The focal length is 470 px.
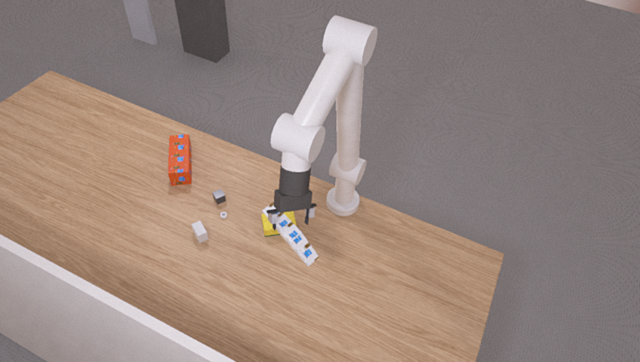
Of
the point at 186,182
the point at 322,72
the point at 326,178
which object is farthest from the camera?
the point at 326,178

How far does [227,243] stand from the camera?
1518mm

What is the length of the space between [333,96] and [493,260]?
0.853 m

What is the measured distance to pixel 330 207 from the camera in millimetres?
1616

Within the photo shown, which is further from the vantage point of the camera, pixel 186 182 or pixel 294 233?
pixel 186 182

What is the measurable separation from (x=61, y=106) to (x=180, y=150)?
61.7 cm

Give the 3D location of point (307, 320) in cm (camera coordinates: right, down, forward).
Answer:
(-3.6, 40.4, 136.2)

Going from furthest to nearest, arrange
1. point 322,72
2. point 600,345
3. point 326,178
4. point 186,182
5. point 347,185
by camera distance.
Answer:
point 326,178, point 600,345, point 186,182, point 347,185, point 322,72

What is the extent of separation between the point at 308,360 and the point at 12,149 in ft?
4.387

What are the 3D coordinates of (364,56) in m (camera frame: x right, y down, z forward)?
(0.096, -0.270, 1.021)

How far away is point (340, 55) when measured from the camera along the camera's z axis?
1016 millimetres

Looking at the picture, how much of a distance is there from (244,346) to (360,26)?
0.894 meters

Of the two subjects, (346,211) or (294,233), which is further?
(346,211)

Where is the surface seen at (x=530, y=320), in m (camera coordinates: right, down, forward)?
(1.069, 0.709, 2.381)

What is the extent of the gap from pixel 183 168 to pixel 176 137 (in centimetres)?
16.2

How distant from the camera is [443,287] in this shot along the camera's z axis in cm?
145.7

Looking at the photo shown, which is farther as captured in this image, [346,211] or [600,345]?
[600,345]

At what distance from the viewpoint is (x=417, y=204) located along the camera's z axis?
2.842 meters

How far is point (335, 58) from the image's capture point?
1018 millimetres

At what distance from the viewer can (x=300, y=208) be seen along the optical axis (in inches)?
44.20

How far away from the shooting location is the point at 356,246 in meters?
1.540

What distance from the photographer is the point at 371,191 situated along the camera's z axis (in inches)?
113.74

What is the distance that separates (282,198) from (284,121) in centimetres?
17.9
